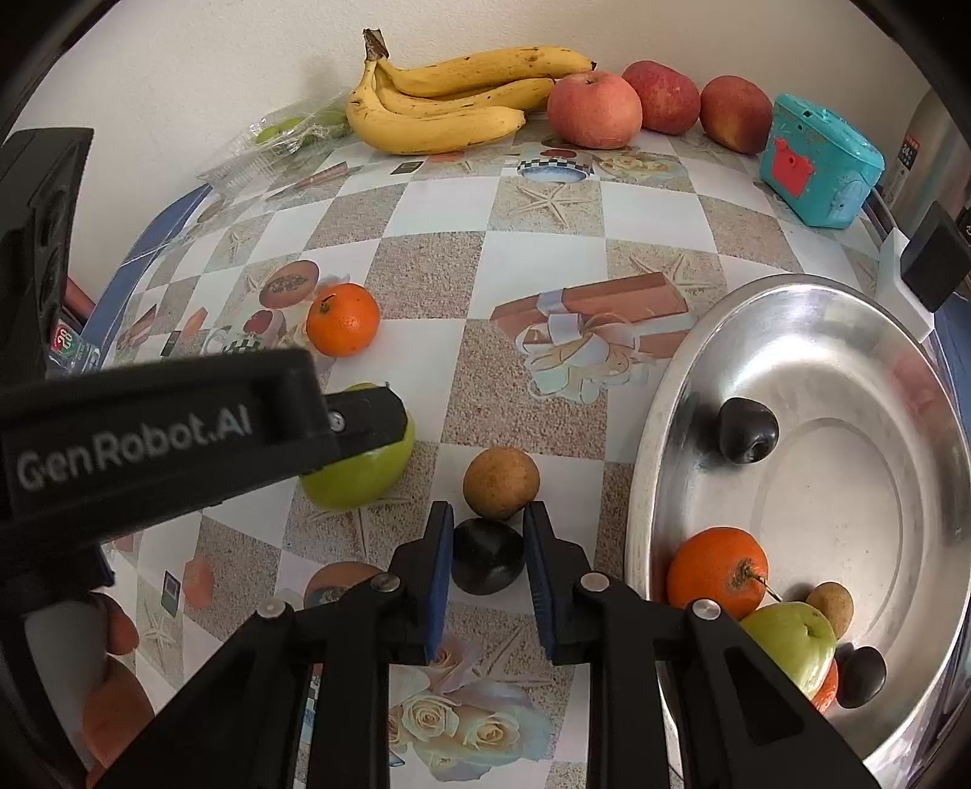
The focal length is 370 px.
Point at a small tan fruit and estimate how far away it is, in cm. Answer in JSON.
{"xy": [500, 483], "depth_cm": 11.8}
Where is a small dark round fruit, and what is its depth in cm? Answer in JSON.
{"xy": [487, 549], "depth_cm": 11.4}
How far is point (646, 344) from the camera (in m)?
0.15
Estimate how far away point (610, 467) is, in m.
0.13
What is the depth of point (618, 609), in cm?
6.6
